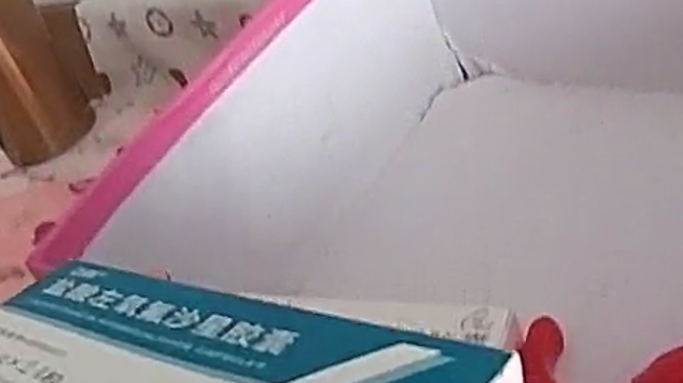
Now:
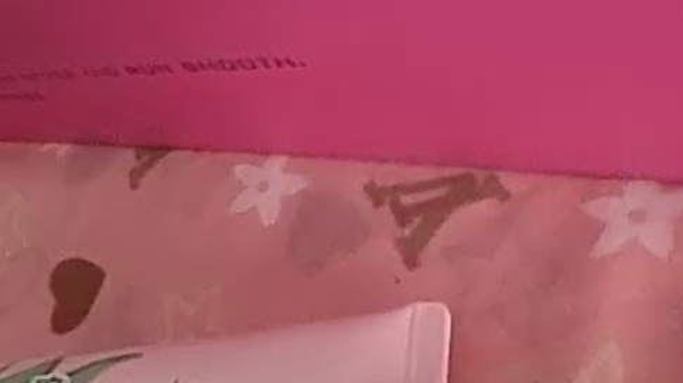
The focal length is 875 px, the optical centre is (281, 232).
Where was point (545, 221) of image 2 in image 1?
out of view
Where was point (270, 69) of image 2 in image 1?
out of view
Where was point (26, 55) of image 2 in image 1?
out of view
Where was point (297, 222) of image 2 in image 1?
out of view
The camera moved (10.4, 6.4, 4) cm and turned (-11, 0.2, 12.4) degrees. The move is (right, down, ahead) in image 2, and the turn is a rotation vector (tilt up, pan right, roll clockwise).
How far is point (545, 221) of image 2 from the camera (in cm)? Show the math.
In image 1: out of view, so can't triangulate
Depth ≈ 14.4 cm
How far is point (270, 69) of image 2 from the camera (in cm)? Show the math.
In image 1: out of view, so can't triangulate
Depth ≈ 15.6 cm
